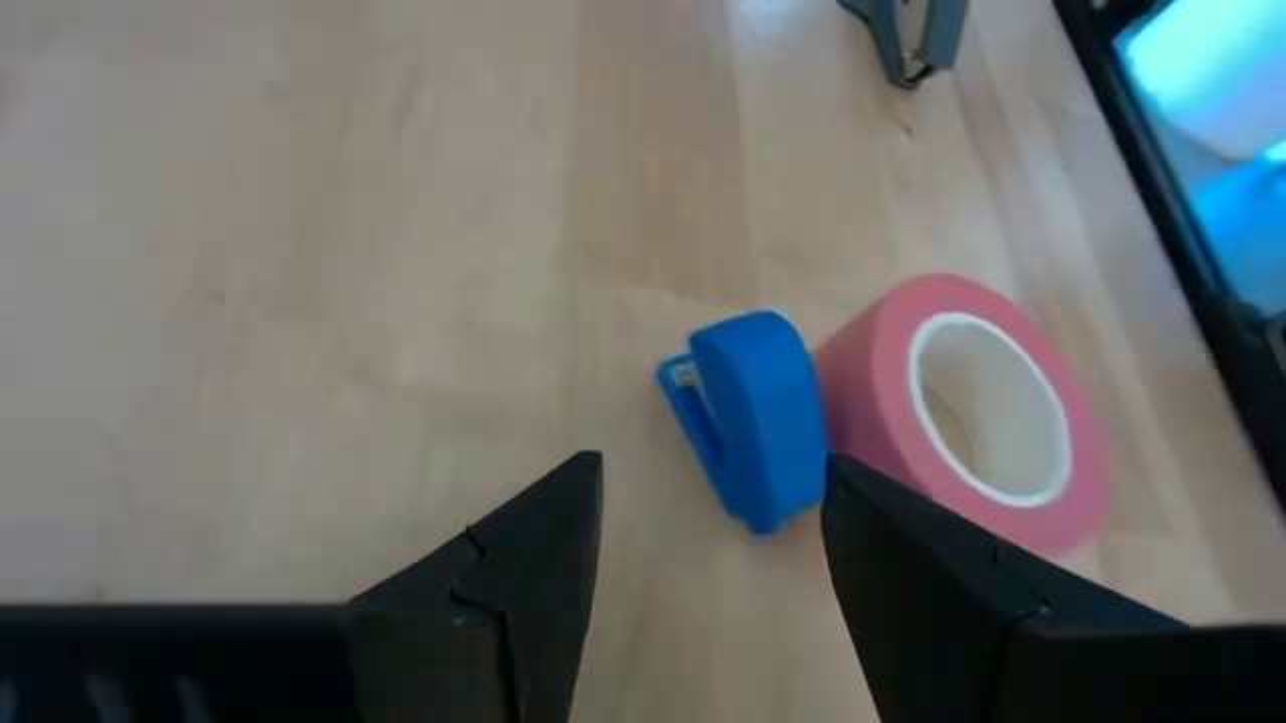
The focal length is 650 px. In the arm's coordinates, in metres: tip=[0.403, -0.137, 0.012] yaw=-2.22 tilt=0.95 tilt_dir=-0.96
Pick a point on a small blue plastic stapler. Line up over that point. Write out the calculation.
Small blue plastic stapler: pixel (754, 418)
Spot straight below the gripper: (672, 507)
Error right in the image ≈ 0.005 m
Error up in the image ≈ 0.009 m
Image right, in the arm's axes = (cos(yaw), sin(yaw)) = (cos(-2.22), sin(-2.22)) = (-0.605, -0.797)
Image up, in the arm's axes = (-sin(yaw), cos(yaw)) = (0.797, -0.605)
Move = error right × image right + error up × image up = 0.005 × (-0.605, -0.797) + 0.009 × (0.797, -0.605) = (0.004, -0.009) m
New position = tip + move = (0.403, -0.137) + (0.004, -0.009) = (0.407, -0.146) m
Length of the move = √(0.004² + (-0.009)²) = 0.010 m
Lined up before moving (within 0.02 m)? 0.010 < 0.02, so yes
